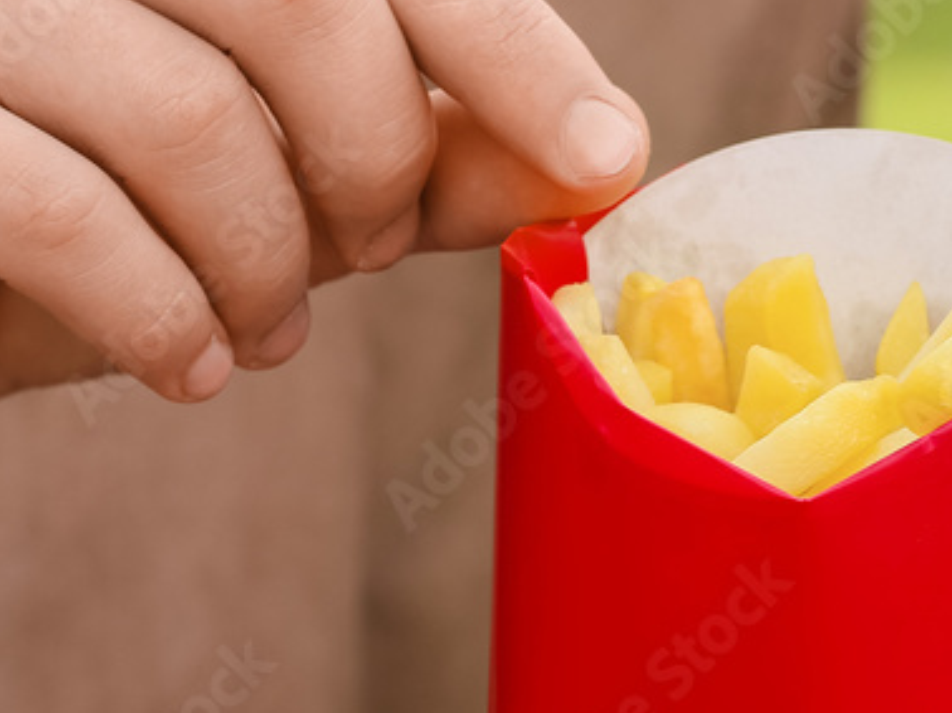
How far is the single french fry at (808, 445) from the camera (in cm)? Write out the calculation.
Endpoints: (757, 477), (894, 379)
Real size ≈ 2.2 cm
Apparent size = sqrt((894 - 757)^2 + (477 - 379)^2) = 168 px
Focal length ≈ 3770 px
Depth = focal length * real size / apparent size = 3770 * 2.2 / 168 = 49.4 cm
